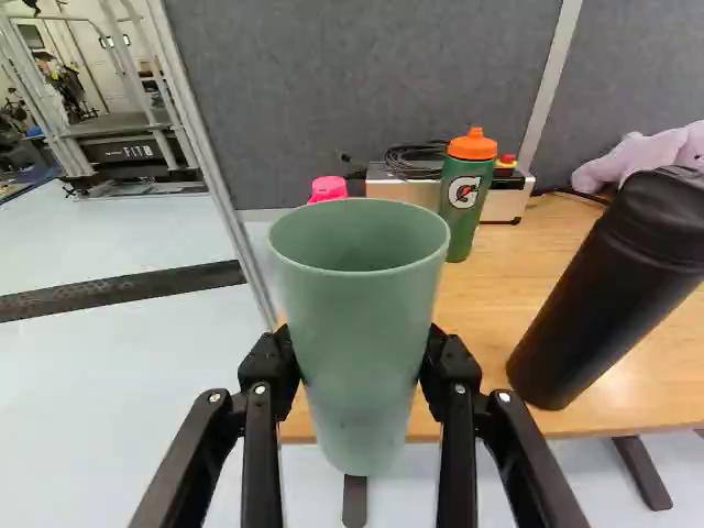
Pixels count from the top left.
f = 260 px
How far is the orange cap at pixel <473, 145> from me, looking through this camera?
37.3 cm
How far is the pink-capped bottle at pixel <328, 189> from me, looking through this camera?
35.8 cm
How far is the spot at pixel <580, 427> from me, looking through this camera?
27.3 cm
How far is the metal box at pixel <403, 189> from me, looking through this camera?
55.5 cm
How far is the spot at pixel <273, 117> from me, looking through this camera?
65.8 cm
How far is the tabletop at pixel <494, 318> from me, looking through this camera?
38.9 cm
